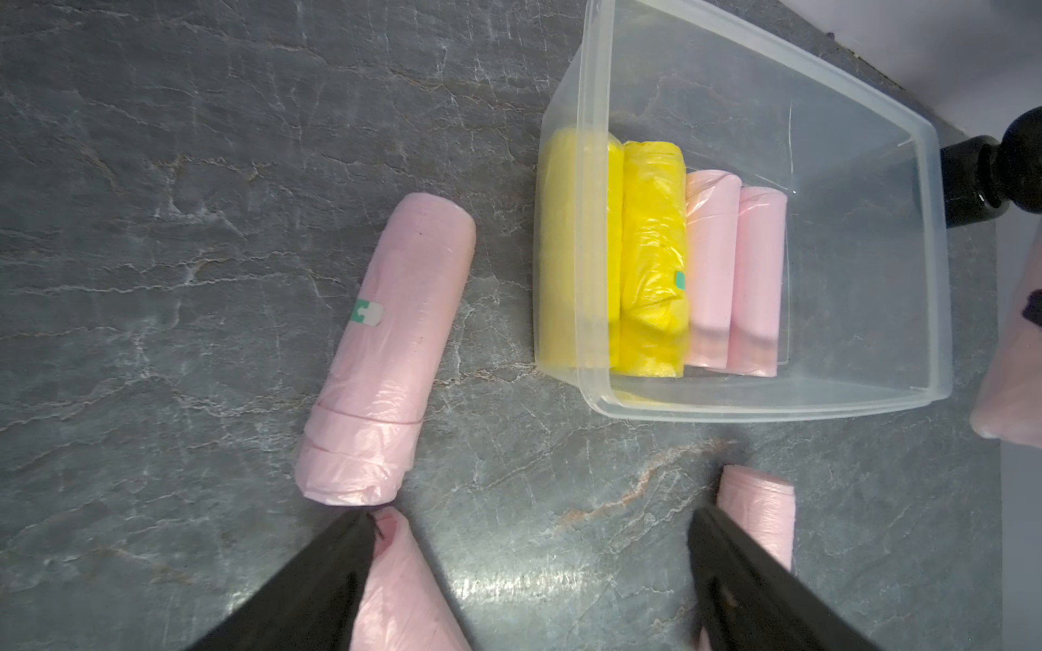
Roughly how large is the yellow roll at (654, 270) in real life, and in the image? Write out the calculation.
Real size ≈ 13.8 cm
Edge pixels: (649, 376), (661, 142)
Size in pixels = sqrt((661 - 649)^2 + (376 - 142)^2) = 234 px
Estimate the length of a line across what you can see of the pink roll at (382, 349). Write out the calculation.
Real size ≈ 4.5 cm
Edge pixels: (342, 338), (437, 366)
Size in pixels = sqrt((437 - 342)^2 + (366 - 338)^2) = 99 px
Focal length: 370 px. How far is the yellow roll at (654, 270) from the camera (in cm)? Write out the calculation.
Depth = focal length * real size / size in pixels = 370 * 13.8 / 234 = 21.8 cm
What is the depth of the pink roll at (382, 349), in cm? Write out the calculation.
Depth = focal length * real size / size in pixels = 370 * 4.5 / 99 = 16.8 cm
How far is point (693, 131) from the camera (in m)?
0.312
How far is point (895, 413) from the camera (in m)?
0.405
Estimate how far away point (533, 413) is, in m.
0.244
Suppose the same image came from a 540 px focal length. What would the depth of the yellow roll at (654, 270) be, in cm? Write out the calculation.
Depth = focal length * real size / size in pixels = 540 * 13.8 / 234 = 31.8 cm
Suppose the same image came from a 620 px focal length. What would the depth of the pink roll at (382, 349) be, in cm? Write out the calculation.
Depth = focal length * real size / size in pixels = 620 * 4.5 / 99 = 28.2 cm
